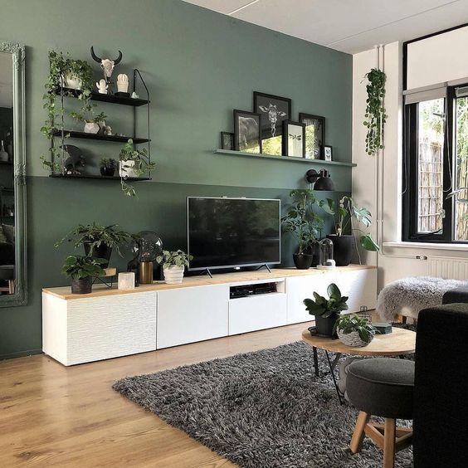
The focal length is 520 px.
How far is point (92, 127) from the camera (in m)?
3.885
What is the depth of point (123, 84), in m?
4.016
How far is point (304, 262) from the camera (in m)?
5.082
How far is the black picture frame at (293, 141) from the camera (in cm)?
528.1
